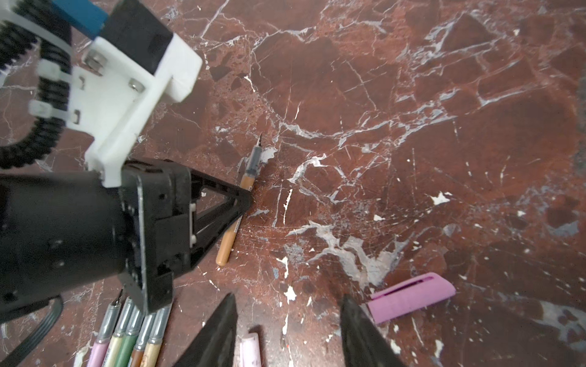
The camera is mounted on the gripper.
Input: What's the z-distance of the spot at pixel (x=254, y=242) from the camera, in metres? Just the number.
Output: 0.193
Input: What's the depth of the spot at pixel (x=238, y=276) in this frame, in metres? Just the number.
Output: 0.188
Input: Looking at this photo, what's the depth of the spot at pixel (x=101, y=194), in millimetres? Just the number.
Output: 105
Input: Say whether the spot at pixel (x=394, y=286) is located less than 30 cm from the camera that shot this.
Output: Yes.
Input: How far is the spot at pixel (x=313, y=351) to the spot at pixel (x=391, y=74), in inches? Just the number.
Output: 9.6
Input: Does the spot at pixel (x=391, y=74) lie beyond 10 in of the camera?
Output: No.
